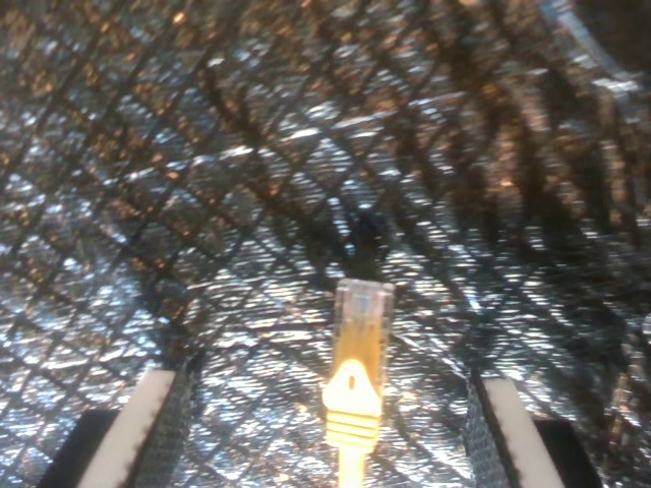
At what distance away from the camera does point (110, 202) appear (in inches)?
4.99

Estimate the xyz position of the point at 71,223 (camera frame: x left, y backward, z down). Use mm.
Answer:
(53, -128, -4)

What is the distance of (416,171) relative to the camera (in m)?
0.128

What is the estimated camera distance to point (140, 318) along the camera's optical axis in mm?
136

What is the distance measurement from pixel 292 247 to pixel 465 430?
2.42 inches

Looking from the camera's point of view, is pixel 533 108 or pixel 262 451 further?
pixel 262 451

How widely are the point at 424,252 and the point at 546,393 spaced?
0.155 feet

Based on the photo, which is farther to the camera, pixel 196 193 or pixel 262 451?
pixel 262 451

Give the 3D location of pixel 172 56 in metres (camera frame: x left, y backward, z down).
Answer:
(0.030, -0.118, -0.035)

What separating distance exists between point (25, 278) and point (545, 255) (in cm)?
11.1

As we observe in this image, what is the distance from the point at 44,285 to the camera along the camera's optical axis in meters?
0.132

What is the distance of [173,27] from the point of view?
0.117 meters

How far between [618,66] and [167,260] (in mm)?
100

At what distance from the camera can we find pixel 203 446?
0.483ft

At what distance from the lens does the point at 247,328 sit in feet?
0.455

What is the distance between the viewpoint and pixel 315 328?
0.457 feet

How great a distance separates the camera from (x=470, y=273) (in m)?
0.136

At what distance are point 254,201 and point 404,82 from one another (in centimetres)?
3.9

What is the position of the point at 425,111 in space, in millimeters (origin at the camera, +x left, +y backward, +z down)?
(-19, -124, -26)

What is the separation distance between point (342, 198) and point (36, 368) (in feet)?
0.254
